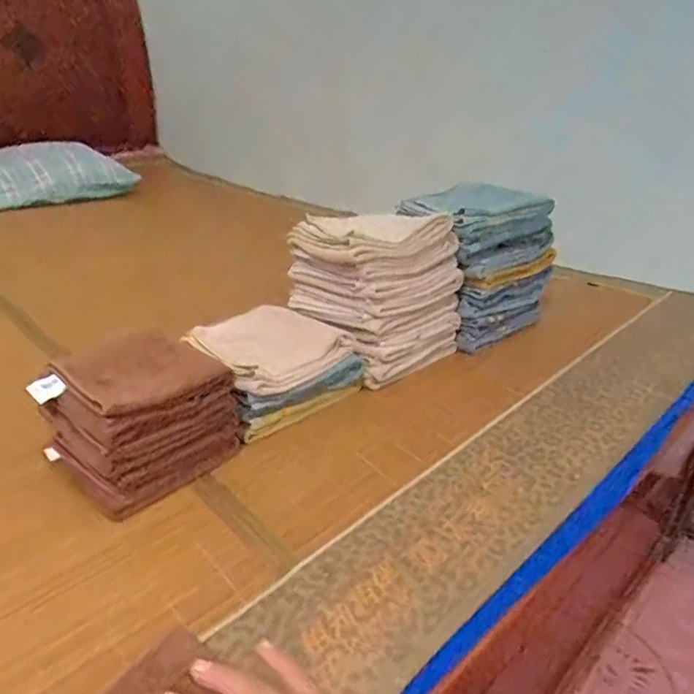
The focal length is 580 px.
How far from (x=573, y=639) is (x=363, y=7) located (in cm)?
112.5

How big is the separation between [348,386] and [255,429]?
137 millimetres

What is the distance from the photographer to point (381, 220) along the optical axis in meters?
0.81

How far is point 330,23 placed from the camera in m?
1.17

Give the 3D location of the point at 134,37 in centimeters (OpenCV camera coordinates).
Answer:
(-68.2, -99.4, 187.6)

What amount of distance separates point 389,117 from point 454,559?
785mm

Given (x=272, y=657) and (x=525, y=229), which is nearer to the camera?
(x=272, y=657)

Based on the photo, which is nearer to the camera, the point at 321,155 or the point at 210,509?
the point at 210,509

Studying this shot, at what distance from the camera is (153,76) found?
195.3 cm

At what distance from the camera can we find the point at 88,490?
549 mm

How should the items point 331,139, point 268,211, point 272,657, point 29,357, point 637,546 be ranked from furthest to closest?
point 268,211 → point 331,139 → point 637,546 → point 29,357 → point 272,657

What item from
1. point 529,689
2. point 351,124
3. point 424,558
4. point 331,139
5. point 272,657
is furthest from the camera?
point 331,139

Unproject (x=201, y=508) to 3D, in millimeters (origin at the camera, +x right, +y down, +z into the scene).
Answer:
(-137, 152, 550)

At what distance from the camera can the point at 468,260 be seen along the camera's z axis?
30.89 inches

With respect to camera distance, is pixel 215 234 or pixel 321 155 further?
pixel 215 234

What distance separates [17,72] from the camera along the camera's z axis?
67.23 inches

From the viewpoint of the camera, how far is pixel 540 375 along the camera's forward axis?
46.94 inches

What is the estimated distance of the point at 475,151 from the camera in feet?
2.83

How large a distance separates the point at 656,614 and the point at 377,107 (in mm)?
1017

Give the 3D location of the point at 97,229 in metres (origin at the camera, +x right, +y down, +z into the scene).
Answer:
(-0.673, -0.318, 1.575)

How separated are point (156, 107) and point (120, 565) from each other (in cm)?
188.2

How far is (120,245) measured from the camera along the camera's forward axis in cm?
160.8

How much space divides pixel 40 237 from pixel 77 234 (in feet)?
0.29
